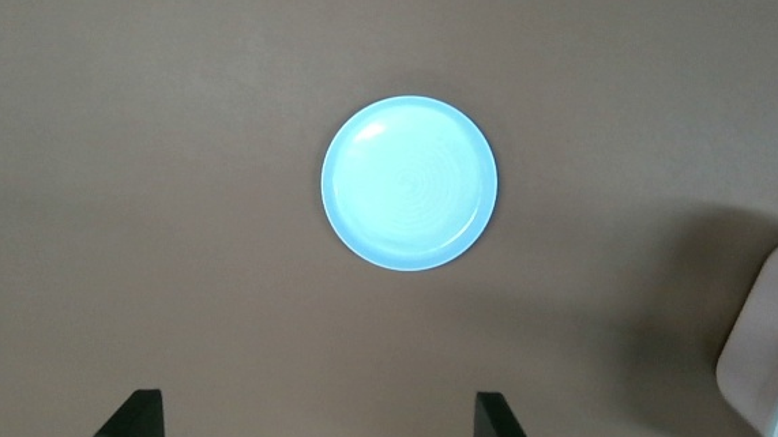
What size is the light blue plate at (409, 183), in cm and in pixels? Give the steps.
Physical size ≈ 18.5 cm
Edge pixels: (322, 183), (496, 183)
Size in the image = 496 − 322 = 174 px
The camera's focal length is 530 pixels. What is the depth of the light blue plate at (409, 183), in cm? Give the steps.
Depth = focal length × physical size ÷ size in the image = 530 × 18.5 ÷ 174 = 56.4 cm
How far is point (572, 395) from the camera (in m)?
0.585
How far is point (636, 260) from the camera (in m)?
0.556
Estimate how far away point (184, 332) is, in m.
0.638
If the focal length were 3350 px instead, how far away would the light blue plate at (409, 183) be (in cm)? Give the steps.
Depth = focal length × physical size ÷ size in the image = 3350 × 18.5 ÷ 174 = 356.2 cm
